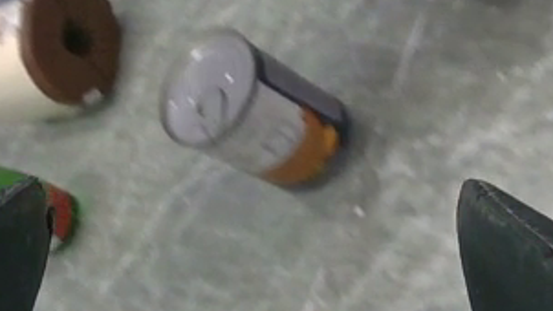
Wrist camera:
<question>If the roll at (35, 55) were nudged slightly to the left in the image, would the gap between it and the small metal can at (235, 107) in the photo shrink?
A) yes B) no</question>
<answer>B</answer>
<question>In a right-to-left scan of the image, is the roll at (35, 55) met before or after the midpoint?
A) after B) before</question>
<answer>A</answer>
<question>Does the small metal can at (235, 107) fail to be farther from the lens than the roll at (35, 55)?
A) yes B) no</question>
<answer>A</answer>
